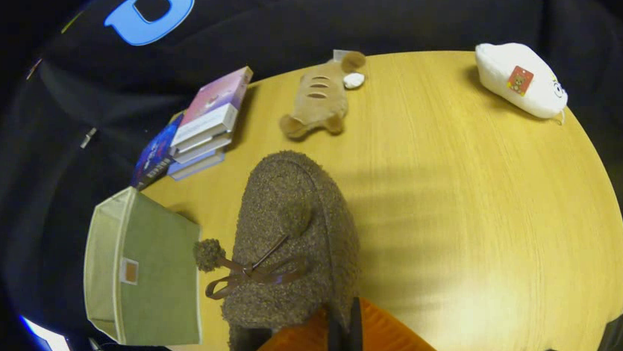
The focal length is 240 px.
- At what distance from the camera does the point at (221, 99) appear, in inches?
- 20.1 inches
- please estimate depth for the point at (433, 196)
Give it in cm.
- 30.3 centimeters
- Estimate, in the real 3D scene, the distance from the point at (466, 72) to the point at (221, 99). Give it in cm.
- 54.6 centimeters
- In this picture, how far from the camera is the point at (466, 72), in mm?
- 419 millimeters
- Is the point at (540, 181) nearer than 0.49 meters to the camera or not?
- yes
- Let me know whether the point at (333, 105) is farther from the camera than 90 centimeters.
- no
